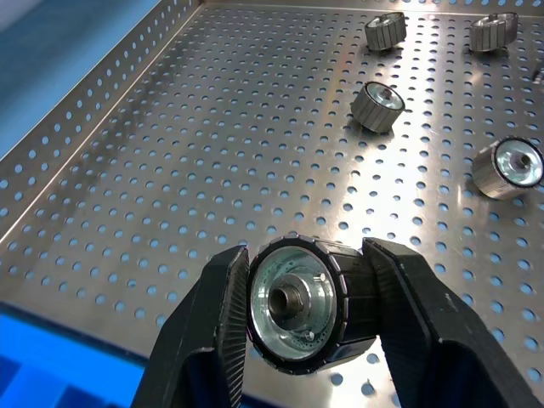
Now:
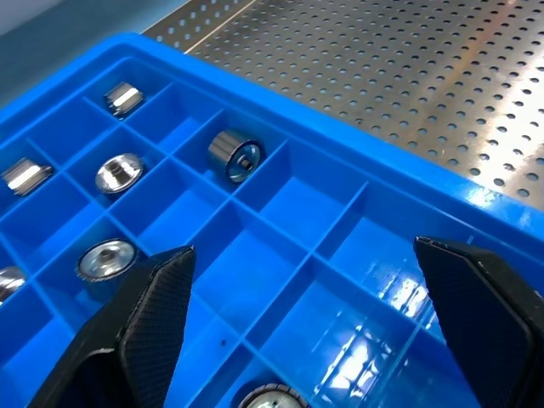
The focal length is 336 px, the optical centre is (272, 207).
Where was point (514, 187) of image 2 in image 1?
hidden
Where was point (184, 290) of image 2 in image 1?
on the gripper
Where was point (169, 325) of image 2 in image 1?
on the gripper
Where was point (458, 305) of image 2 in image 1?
on the gripper
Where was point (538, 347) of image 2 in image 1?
on the gripper
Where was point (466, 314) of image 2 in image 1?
on the gripper
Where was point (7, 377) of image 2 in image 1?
out of view
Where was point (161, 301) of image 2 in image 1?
on the gripper
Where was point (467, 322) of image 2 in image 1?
on the gripper
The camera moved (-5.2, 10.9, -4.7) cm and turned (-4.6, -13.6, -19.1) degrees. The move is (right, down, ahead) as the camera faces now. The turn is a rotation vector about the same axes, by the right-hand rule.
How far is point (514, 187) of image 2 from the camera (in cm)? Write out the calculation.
Match in image 1: hidden, so can't triangulate
Depth by eye: about 21.7 cm
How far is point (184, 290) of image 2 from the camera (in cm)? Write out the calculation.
Match in image 1: it moves with the camera, so can't triangulate
Depth by eye: about 9.2 cm
